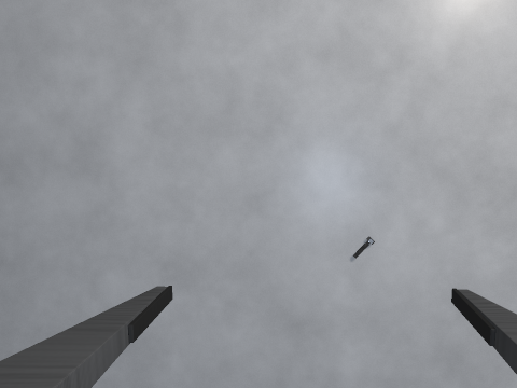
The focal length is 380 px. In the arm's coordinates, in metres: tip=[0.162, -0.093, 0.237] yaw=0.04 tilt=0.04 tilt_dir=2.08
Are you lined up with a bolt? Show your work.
Bolt: at (363, 247)
Where the gripper would land: (316, 219)
Error right in the image ≈ 0.041 m
Error up in the image ≈ -0.023 m
Image right, in the arm's axes = (cos(yaw), sin(yaw)) = (cos(0.04), sin(0.04)) = (0.999, 0.040)
Image up, in the arm's axes = (-sin(yaw), cos(yaw)) = (-0.040, 0.999)
Move = error right × image right + error up × image up = 0.041 × (0.999, 0.040) + (-0.023) × (-0.040, 0.999) = (0.042, -0.021) m
Goal = tip + move = (0.162, -0.093) + (0.042, -0.021) = (0.204, -0.114) m
Distance to move = √(0.042² + (-0.021)²) = 0.047 m
Lined up (within 0.02 m)? 0.047 ≥ 0.02, so no
